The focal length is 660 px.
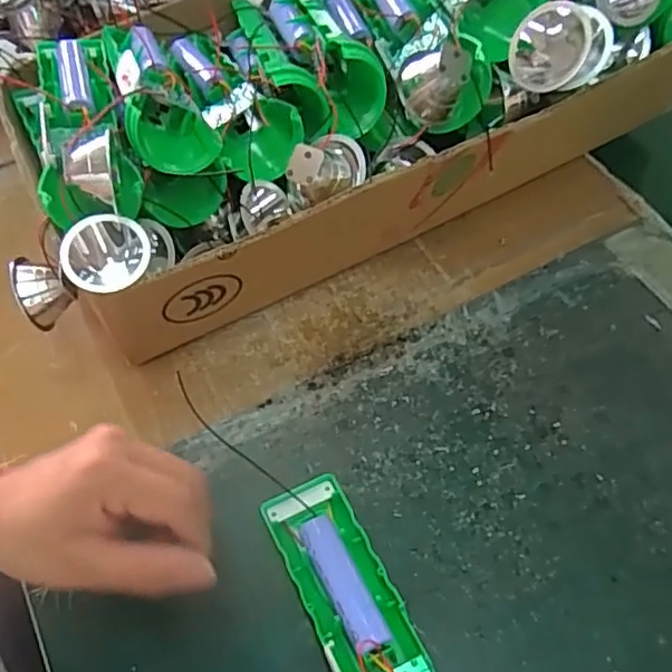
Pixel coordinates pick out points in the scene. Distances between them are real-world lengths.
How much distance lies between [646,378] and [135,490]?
0.906 feet

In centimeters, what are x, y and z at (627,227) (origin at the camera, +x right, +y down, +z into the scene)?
(17.4, -6.3, 41.9)

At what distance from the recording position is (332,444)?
1.195 ft

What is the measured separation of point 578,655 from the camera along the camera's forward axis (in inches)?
11.75

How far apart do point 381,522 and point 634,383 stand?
0.521 feet

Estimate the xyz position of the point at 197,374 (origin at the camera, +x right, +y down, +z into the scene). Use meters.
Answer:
(-0.084, 0.024, 0.385)

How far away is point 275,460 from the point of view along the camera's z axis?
36.0 centimetres

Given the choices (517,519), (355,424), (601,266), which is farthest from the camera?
(601,266)

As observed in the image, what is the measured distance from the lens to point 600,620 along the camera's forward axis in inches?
12.06

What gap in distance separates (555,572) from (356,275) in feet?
0.67

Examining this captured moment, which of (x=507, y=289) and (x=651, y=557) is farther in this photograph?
(x=507, y=289)

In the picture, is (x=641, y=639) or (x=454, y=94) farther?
(x=454, y=94)

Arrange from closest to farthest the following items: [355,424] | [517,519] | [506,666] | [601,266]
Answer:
1. [506,666]
2. [517,519]
3. [355,424]
4. [601,266]

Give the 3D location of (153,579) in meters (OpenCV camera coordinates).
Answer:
(-0.079, 0.106, 0.270)

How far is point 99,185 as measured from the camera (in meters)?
0.33

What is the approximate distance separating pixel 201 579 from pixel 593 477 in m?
0.20

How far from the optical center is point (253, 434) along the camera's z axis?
0.37 meters

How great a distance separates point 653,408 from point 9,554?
0.33 m

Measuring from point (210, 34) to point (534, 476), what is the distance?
0.35 metres

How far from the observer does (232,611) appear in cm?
32.0

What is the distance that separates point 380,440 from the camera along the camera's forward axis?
1.195 feet

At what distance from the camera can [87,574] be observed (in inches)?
10.65
